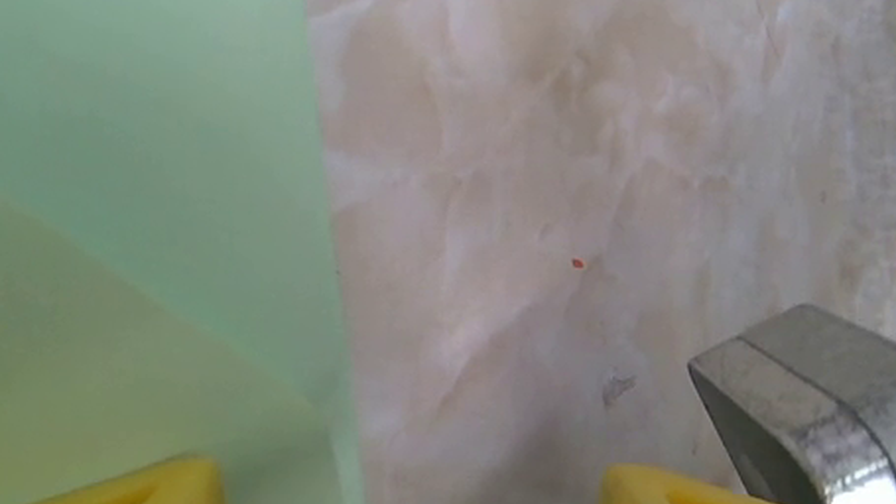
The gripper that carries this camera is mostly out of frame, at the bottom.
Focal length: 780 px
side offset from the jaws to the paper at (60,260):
0.04 m to the left
